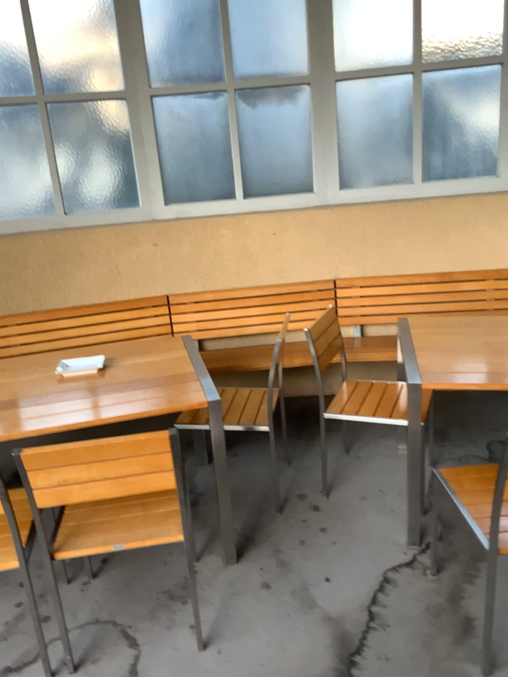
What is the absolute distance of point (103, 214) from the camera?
3562 millimetres

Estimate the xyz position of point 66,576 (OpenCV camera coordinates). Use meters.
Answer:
(-0.75, 0.98, 2.24)

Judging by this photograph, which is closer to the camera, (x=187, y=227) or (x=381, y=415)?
(x=381, y=415)

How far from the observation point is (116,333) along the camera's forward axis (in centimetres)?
348

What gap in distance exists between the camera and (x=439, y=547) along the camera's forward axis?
2.28 meters

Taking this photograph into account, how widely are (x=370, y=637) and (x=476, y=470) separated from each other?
699mm

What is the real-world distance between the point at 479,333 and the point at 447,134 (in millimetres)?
1520

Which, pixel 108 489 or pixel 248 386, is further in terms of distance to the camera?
pixel 248 386

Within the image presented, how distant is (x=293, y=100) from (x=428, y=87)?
0.82 m

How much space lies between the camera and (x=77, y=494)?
1678mm

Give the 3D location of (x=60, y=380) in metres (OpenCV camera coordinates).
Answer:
(-0.80, 0.21, 2.34)

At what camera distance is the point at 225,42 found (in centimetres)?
340

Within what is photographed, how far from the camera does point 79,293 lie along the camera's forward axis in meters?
3.49

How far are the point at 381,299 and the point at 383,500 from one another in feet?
4.62

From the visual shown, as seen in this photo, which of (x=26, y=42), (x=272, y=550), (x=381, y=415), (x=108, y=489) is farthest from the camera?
(x=26, y=42)

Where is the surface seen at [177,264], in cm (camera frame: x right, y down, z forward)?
(-48, -43, 358)

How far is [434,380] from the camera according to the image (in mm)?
2145

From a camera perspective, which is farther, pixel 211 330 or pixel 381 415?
pixel 211 330

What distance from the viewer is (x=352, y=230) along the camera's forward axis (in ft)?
11.7

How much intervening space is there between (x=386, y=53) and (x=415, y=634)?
3.12 metres

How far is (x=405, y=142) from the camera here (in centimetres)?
354

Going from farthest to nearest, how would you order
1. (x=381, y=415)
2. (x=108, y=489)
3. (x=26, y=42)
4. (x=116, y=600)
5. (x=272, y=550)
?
(x=26, y=42), (x=381, y=415), (x=272, y=550), (x=116, y=600), (x=108, y=489)

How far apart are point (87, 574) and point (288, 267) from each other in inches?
85.1
